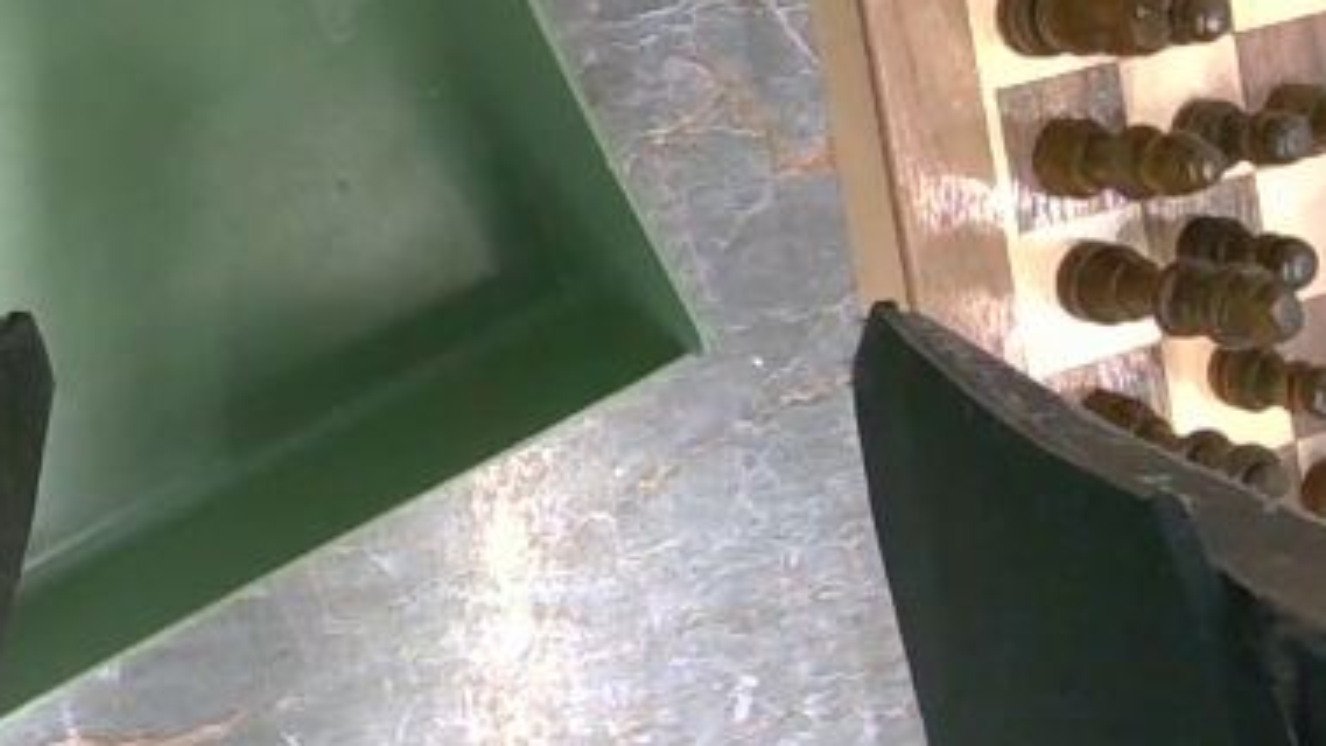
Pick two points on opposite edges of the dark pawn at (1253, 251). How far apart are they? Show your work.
Physical size ~ 2.9 cm
Edge pixels: (1179, 230), (1317, 269)
Apparent size = sqrt((1317 - 1179)**2 + (269 - 230)**2) = 143 px
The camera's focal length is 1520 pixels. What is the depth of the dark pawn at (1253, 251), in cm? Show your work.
Distance = focal length * physical size / apparent size = 1520 * 2.9 / 143 = 30.8 cm
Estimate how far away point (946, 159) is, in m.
0.31
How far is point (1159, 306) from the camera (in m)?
0.30
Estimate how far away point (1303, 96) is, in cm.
32.2
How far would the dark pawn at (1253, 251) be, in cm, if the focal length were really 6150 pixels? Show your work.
Distance = focal length * physical size / apparent size = 6150 * 2.9 / 143 = 124.7 cm
